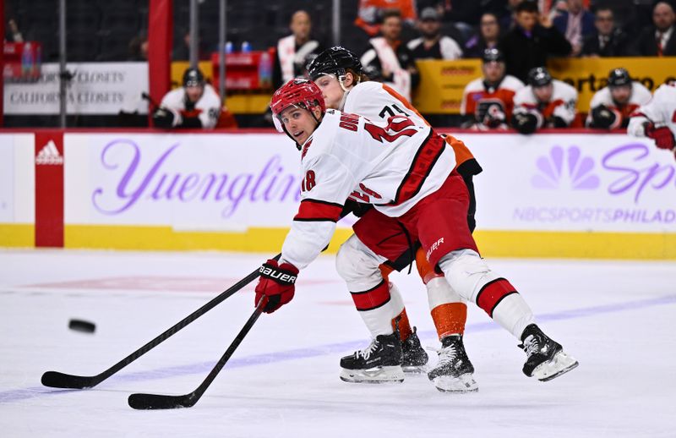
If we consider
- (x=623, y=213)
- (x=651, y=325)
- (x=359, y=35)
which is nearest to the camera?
(x=651, y=325)

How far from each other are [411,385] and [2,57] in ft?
44.4

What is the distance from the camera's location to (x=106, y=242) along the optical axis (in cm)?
1889

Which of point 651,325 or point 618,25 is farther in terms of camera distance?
point 618,25

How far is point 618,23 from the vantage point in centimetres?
1956

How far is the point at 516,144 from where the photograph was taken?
57.3 feet

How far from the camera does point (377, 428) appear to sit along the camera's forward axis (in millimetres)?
6027

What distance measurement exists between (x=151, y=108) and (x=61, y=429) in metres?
13.8

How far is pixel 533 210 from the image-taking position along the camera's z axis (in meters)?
17.2

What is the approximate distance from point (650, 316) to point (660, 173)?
5957mm

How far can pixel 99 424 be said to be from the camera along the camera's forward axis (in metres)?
6.10

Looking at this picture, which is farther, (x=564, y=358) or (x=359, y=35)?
(x=359, y=35)

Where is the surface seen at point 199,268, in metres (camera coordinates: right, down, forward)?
(-0.97, 0.35, 15.87)

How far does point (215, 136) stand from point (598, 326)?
349 inches

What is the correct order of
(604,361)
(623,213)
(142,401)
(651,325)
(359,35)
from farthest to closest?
(359,35) > (623,213) > (651,325) > (604,361) > (142,401)

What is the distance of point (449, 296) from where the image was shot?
7520 mm

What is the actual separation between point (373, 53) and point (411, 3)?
4.37 feet

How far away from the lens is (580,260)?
1691cm

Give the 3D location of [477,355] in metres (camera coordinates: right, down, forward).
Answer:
(0.54, 0.53, 8.66)

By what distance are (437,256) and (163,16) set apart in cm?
1272

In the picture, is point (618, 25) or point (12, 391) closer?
point (12, 391)

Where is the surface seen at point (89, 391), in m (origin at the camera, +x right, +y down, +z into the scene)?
(-0.79, 0.55, 7.15)

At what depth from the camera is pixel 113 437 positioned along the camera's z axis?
19.0ft
